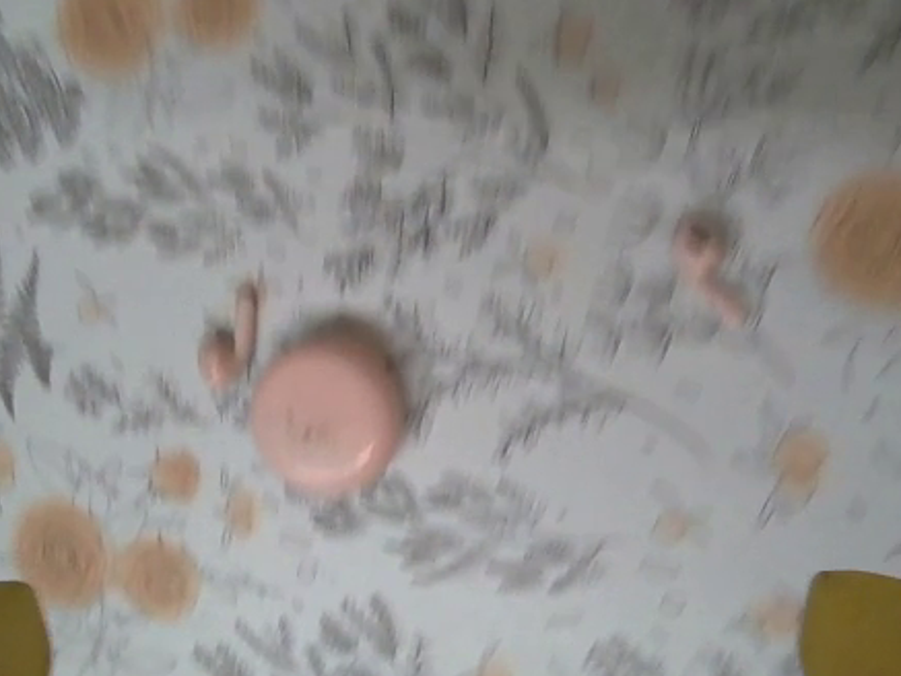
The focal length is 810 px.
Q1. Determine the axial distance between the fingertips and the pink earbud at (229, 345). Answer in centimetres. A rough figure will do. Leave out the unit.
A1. 17

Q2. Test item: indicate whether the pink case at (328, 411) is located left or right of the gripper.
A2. left

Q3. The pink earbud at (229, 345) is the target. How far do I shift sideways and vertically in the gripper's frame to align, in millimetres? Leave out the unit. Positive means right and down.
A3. [-62, 56]

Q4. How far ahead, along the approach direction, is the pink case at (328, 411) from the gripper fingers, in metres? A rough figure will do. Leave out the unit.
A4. 0.14

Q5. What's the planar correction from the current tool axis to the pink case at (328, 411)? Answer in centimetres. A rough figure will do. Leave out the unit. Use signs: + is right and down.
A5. [-3, 6]

